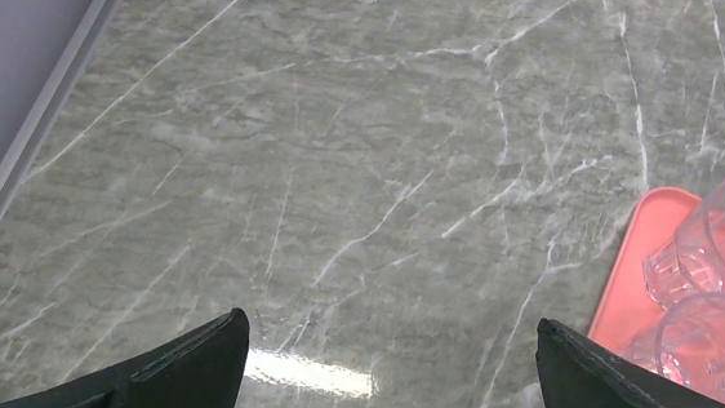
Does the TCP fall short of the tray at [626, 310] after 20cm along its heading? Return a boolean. False
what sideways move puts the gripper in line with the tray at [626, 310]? Right: 166mm
